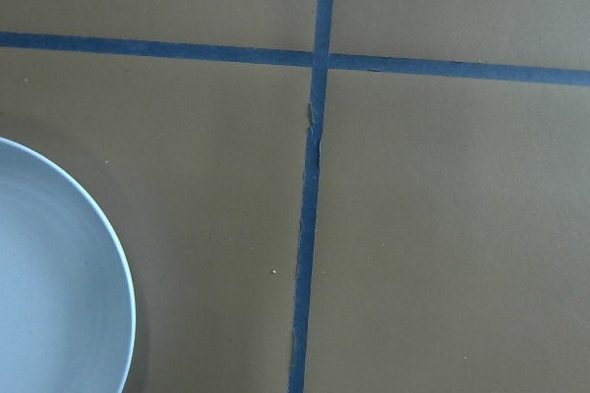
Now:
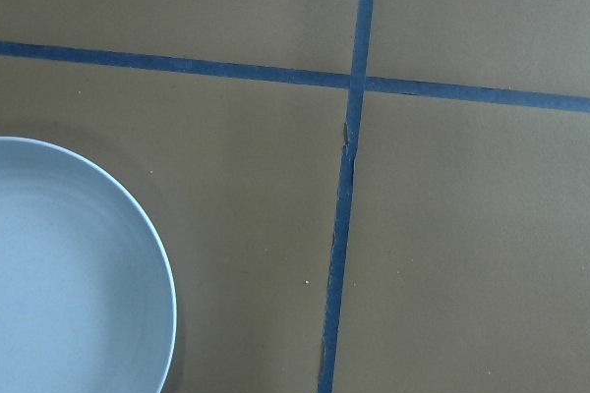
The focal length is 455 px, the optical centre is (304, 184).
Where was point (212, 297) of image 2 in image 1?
[176, 291]
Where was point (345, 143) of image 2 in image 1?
[310, 125]
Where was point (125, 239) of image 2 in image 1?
[80, 233]
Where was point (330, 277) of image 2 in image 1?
[299, 265]
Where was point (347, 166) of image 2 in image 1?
[313, 149]
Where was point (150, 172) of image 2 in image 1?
[105, 162]
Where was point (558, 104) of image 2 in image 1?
[530, 77]
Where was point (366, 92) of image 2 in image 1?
[330, 70]
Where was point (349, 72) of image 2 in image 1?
[312, 49]
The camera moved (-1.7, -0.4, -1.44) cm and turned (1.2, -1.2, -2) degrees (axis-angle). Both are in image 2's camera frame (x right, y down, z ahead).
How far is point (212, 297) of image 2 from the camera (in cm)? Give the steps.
In image 1: (176, 291)
Lens distortion: small
Without the rotation = (176, 291) rotated by (-1.2, 1.2, 2) degrees = (182, 296)
Parallax in x = 182 − 212 = -30 px
Pixels from centre = 182 − 304 = -122 px
Depth = (focal length × move right − pixels from centre × move ahead) ÷ parallax = (455 × (-1.7) − (-122) × (-1.44)) ÷ (-30) = (-773.5 − 175.68) ÷ (-30) = -949.18 ÷ (-30) = 31.6 cm
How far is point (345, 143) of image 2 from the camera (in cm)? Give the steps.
In image 1: (310, 125)
Lens distortion: small
Without the rotation = (310, 125) rotated by (-1.2, 1.2, 2) degrees = (321, 135)
Parallax in x = 321 − 345 = -24 px
Pixels from centre = 321 − 304 = 17 px
Depth = (focal length × move right − pixels from centre × move ahead) ÷ parallax = (455 × (-1.7) − 17 × (-1.44)) ÷ (-24) = (-773.5 − (-24.48)) ÷ (-24) = -749.02 ÷ (-24) = 31.2 cm
